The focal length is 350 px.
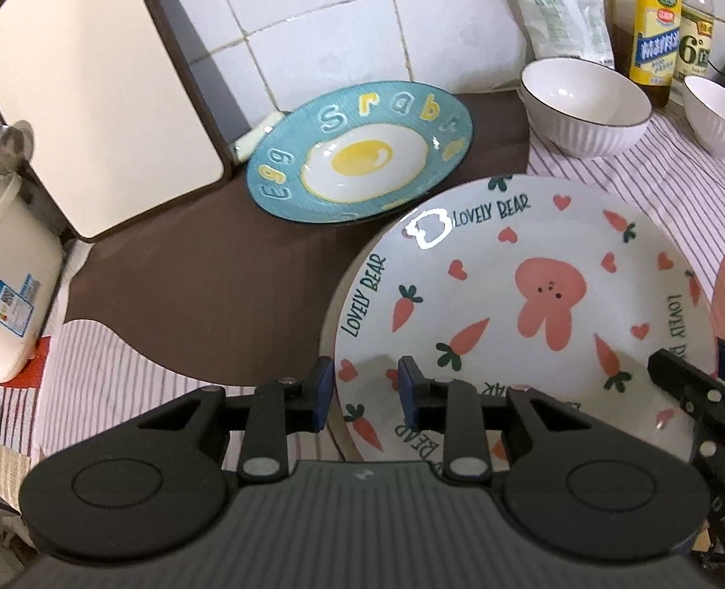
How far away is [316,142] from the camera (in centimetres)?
33.1

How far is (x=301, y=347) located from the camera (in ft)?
0.740

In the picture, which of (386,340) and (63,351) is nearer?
(386,340)

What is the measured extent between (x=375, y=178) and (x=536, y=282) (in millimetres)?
160

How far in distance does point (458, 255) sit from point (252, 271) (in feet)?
0.532

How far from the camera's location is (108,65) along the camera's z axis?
0.730ft

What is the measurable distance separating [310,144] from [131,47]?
0.221m

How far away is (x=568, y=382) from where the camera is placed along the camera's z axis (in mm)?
154

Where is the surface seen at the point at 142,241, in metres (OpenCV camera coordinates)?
(-0.253, -0.060, 0.343)

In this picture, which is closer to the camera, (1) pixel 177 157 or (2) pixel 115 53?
(2) pixel 115 53

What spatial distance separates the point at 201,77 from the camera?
0.303 metres

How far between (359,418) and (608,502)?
11.2cm

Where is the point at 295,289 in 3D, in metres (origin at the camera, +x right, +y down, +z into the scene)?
(-0.048, -0.004, 0.251)

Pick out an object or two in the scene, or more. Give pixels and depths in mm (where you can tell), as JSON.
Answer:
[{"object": "cream board-like appliance", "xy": [98, 108], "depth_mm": 255}, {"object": "blue fried-egg plate", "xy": [358, 151], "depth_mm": 307}, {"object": "white cooker", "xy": [8, 283]}]

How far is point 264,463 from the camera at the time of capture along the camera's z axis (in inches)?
2.44

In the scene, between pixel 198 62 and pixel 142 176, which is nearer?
pixel 198 62

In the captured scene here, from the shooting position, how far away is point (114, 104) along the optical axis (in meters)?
0.257

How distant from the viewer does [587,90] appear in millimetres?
243
